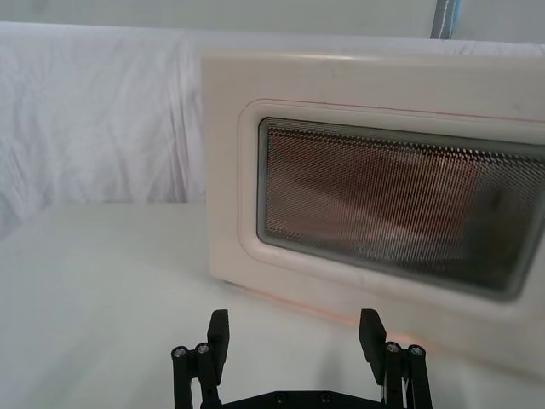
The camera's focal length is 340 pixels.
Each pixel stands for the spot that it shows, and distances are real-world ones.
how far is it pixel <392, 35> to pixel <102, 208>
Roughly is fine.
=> 79 centimetres
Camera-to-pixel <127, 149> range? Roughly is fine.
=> 66 centimetres
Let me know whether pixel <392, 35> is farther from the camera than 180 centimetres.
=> no
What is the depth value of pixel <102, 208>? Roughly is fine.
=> 61 centimetres
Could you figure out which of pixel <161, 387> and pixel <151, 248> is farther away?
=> pixel <151, 248>
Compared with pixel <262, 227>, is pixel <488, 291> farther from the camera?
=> no
